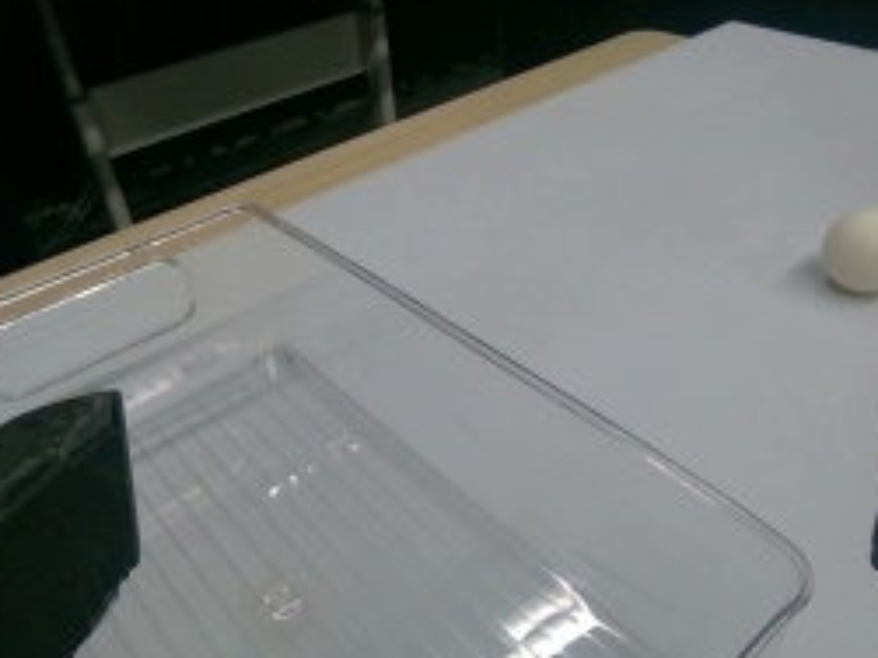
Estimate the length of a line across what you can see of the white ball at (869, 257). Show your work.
Actual span: about 3.8 cm
Opposite edges: (869, 211), (869, 292)
Span in the image = 292 - 211 = 81 px
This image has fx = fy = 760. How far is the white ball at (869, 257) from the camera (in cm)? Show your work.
Distance = focal length * actual span / span in the image = 760 * 3.8 / 81 = 35.7 cm
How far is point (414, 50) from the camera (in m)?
2.42
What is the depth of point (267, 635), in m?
0.26
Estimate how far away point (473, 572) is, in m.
0.27
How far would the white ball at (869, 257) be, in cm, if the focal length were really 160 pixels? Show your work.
Distance = focal length * actual span / span in the image = 160 * 3.8 / 81 = 7.5 cm
